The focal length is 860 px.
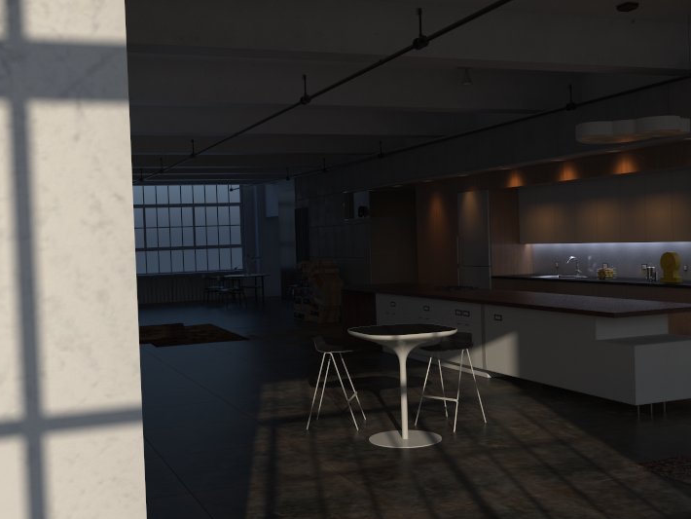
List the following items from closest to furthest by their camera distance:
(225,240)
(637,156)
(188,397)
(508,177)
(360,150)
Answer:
(188,397) → (637,156) → (508,177) → (360,150) → (225,240)

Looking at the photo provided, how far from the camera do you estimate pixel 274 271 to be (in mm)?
27234

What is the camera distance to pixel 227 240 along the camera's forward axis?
27.1 metres

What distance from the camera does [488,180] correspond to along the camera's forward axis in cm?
1403

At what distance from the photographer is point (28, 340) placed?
1.59 meters

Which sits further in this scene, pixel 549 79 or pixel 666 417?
pixel 549 79

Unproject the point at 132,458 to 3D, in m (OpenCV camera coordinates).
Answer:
(-0.42, 0.39, 1.67)

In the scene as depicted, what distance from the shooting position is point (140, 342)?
15333mm

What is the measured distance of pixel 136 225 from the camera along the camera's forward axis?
2606 cm

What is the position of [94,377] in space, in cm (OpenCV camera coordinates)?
(-48, 23, 164)

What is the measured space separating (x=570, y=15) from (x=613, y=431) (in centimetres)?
432

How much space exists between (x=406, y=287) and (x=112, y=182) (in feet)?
37.7

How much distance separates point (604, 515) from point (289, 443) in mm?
2936

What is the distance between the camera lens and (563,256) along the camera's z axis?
1357 cm

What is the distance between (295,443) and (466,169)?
24.2 feet

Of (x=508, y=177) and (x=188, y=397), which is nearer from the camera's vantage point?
(x=188, y=397)

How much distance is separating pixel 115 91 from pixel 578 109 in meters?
10.2

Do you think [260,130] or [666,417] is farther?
[260,130]

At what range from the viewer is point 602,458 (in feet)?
21.6

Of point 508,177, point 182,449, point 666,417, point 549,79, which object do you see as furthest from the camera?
point 508,177

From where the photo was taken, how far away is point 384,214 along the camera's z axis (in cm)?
1757

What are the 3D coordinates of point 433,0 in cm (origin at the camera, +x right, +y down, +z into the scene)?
(83, -246, 825)

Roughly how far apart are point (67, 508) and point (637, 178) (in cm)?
1106
